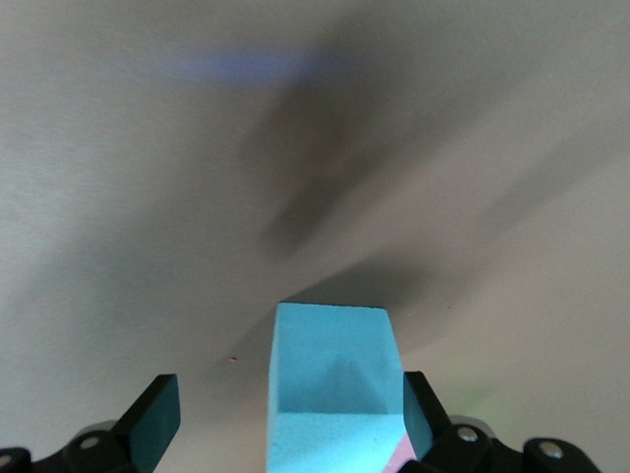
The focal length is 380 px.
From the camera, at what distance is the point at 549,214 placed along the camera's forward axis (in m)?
0.18

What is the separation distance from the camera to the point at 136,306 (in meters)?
0.19

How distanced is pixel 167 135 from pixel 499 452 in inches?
5.78

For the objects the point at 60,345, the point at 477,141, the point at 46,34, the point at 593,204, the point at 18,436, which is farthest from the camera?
the point at 18,436

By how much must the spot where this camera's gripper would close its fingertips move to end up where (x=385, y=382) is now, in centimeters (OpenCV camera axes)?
(4.1, 0.4, 0.4)

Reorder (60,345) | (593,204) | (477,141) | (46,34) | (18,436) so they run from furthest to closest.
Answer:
(18,436)
(60,345)
(593,204)
(477,141)
(46,34)

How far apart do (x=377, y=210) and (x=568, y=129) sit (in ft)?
0.27

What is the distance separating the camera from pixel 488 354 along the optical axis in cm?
24.2

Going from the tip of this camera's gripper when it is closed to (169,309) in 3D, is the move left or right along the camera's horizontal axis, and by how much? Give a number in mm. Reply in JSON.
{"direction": "left", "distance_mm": 65}

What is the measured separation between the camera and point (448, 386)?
0.26 metres

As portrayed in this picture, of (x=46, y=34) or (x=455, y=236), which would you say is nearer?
(x=46, y=34)

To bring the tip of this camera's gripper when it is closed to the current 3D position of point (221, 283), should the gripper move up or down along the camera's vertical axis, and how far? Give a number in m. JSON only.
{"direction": "up", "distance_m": 0.038}

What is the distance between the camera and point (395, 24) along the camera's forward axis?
0.408 feet

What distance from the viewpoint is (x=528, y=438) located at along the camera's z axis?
12.91 inches

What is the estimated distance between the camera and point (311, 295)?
197 mm

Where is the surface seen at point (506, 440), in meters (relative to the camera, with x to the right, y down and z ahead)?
(0.161, 0.173, 0.322)

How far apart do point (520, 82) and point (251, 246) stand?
0.416ft

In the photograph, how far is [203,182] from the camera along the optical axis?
15.3 cm

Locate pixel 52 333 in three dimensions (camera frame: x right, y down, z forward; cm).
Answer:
(-13.9, 5.0, 19.9)

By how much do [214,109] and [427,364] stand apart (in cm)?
19.7

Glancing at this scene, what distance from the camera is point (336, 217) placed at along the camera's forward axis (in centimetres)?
16.9

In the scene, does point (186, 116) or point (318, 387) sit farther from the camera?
point (318, 387)

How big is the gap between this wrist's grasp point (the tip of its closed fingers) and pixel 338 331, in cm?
3.5

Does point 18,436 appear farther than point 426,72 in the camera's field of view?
Yes

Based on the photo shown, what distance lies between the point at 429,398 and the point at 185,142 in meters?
0.12

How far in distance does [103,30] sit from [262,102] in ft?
0.17

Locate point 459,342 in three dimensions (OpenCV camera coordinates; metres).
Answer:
(0.087, 0.064, 0.232)
